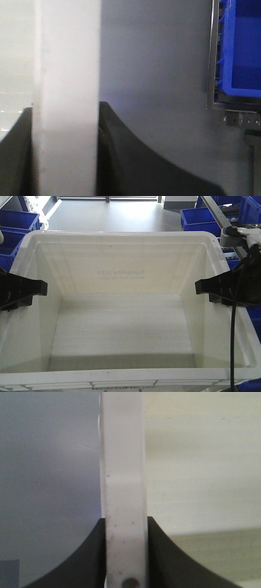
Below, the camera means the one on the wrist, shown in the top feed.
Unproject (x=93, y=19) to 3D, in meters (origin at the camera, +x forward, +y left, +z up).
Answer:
(0.085, 0.011, 0.024)

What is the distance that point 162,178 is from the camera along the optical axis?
0.067 meters

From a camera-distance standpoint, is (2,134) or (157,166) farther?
(2,134)

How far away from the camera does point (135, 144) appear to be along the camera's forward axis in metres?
0.086

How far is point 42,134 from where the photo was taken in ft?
0.270

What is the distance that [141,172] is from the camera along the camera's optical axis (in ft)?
0.225

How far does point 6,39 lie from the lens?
0.281 metres

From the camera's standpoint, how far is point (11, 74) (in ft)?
0.937

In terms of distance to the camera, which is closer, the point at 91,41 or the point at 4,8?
the point at 91,41

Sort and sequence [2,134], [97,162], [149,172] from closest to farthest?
[149,172], [97,162], [2,134]

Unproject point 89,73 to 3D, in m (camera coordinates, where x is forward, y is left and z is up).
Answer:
(0.086, 0.012, 0.007)

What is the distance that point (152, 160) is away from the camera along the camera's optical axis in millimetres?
77

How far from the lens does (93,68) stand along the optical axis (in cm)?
8.6

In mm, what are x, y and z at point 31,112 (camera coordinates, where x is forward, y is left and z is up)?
(113, 39, -6)

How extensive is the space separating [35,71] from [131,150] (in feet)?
0.125

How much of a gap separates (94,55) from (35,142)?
0.031m

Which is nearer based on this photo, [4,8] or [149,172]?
[149,172]

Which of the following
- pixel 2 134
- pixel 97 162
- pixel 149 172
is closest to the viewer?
pixel 149 172

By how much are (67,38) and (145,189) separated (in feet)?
0.152

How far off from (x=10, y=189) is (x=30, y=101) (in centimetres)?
25.2

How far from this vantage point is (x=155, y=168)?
72 mm

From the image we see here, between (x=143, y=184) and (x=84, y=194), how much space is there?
3.0cm
